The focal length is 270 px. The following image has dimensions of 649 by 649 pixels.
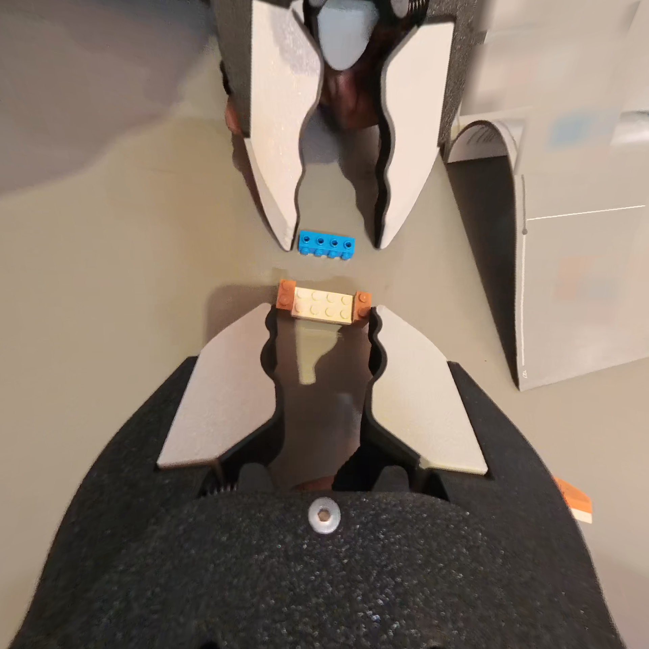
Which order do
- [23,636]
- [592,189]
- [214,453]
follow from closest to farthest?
[23,636] < [214,453] < [592,189]

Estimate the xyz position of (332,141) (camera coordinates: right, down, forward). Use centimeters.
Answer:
(0.5, -12.1, 17.9)

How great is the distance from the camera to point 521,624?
0.128ft

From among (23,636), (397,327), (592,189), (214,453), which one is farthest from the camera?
(592,189)

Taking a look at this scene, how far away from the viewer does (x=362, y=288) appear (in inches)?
6.42

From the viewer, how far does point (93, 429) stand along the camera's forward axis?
0.427 feet

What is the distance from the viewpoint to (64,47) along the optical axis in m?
0.17

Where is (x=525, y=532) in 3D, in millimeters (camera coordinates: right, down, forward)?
(38, 40, 52)

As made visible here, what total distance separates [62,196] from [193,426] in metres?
0.17

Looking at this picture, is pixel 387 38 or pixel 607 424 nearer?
pixel 387 38

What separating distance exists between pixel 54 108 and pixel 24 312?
0.12 meters

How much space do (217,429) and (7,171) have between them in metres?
0.20

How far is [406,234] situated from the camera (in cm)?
17.4

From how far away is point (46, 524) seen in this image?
120mm

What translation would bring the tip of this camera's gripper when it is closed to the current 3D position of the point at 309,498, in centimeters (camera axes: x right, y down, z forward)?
(-0.3, 4.2, -9.2)

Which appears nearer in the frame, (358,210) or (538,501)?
(538,501)

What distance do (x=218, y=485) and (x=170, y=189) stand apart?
16.3 cm

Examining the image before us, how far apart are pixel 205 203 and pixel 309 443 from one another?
148 millimetres

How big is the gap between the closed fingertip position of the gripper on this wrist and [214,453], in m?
0.09

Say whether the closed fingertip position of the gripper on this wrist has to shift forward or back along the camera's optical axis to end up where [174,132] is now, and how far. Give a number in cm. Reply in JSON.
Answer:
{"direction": "forward", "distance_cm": 2.0}

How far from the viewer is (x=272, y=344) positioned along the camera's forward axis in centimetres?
10.5

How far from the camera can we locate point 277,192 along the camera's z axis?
0.428 ft

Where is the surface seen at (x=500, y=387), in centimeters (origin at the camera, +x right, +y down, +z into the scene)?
(10.5, 3.8, 16.3)

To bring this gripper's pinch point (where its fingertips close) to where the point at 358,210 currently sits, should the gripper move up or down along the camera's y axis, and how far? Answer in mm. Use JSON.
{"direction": "up", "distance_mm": 64}

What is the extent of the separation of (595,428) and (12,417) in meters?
0.31

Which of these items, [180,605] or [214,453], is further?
[214,453]

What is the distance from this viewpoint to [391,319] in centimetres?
11.5
